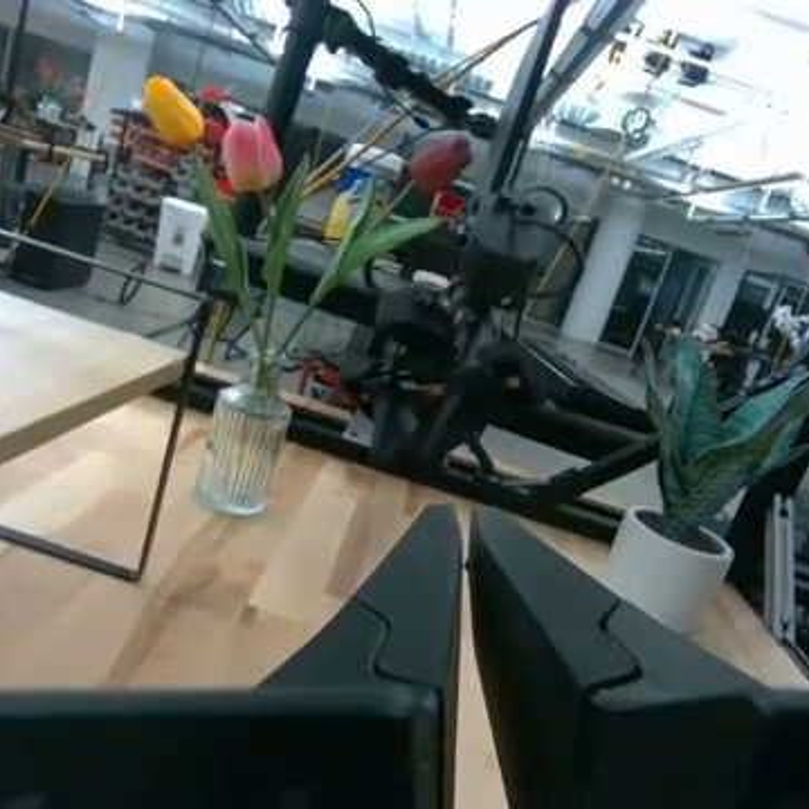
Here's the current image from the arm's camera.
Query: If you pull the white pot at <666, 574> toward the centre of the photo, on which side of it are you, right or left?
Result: left
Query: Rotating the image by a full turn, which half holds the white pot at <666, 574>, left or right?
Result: right
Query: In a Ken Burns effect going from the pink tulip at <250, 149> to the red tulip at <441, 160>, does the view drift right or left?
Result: right
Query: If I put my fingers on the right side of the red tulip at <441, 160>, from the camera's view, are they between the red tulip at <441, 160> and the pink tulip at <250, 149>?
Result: no
